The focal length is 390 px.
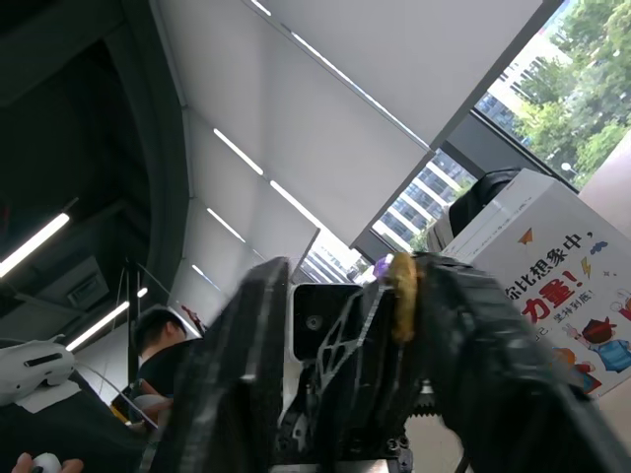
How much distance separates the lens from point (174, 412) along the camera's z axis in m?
0.064

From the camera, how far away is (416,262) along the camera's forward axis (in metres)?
0.089

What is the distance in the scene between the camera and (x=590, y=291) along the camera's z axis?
9.88 inches

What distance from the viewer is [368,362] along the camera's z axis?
0.301 feet

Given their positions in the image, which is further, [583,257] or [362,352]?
[583,257]

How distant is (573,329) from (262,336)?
27.3cm

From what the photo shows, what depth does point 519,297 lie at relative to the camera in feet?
0.896

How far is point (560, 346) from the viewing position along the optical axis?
10.50 inches

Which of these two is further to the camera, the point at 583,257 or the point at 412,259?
the point at 583,257

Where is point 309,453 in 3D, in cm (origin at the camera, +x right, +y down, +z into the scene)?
(0.0, 6.0, 10.6)

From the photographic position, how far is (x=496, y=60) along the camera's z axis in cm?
115.0

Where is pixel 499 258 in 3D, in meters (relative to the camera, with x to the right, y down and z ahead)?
(0.135, 0.016, 0.276)

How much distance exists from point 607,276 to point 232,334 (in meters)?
0.269

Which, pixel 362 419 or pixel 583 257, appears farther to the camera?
pixel 583 257

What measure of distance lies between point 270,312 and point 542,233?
247 millimetres

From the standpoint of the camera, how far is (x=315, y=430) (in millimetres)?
105

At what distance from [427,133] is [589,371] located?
1331mm

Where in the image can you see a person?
(157, 335)

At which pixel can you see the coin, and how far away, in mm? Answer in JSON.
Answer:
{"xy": [401, 296], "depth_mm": 87}
